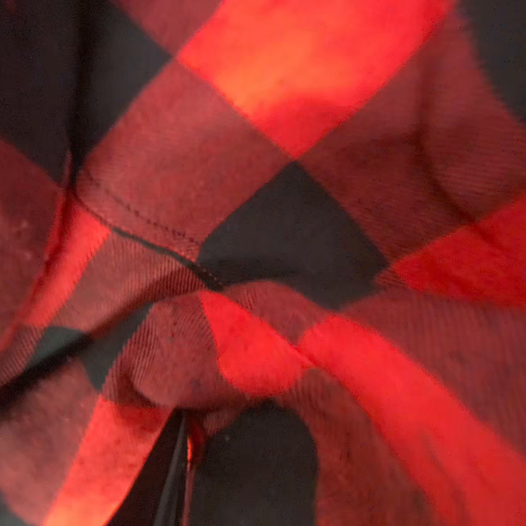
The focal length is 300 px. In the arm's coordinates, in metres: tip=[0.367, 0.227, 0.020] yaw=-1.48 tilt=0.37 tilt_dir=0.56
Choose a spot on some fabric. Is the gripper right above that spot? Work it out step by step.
Fabric: at (225, 261)
Spot straight below the gripper: (219, 425)
Error right in the image: about 0.003 m
Error up in the image: about 0.050 m
Image right, in the arm's axes = (cos(yaw), sin(yaw)) = (cos(-1.48), sin(-1.48)) = (0.091, -0.996)
Image up, in the arm's axes = (-sin(yaw), cos(yaw)) = (0.996, 0.091)
Move = error right * image right + error up * image up = 0.003 * (0.091, -0.996) + 0.050 * (0.996, 0.091) = (0.050, 0.002) m
Target = tip + move = (0.367, 0.227) + (0.050, 0.002) = (0.417, 0.229) m
Distance to move = sqrt(0.050^2 + 0.002^2) = 0.050 m
Lined up (within 0.02 m)? 0.050 >= 0.02, so no
